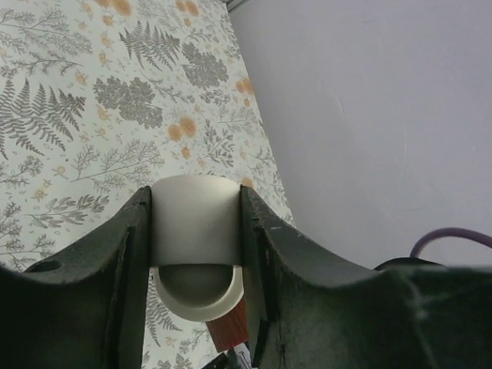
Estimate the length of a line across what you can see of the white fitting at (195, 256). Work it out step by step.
Actual size: about 5.3 cm
Edge pixels: (193, 175), (198, 321)
Apparent size = sqrt((198 - 193)^2 + (321 - 175)^2) = 146 px
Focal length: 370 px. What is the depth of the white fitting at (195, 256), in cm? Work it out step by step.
Distance from the camera = focal length * actual size / apparent size = 370 * 5.3 / 146 = 13.4 cm
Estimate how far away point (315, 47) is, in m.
0.845
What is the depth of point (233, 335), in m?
0.227
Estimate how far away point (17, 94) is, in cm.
44.0
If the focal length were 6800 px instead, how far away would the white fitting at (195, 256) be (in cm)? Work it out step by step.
Distance from the camera = focal length * actual size / apparent size = 6800 * 5.3 / 146 = 246.8 cm
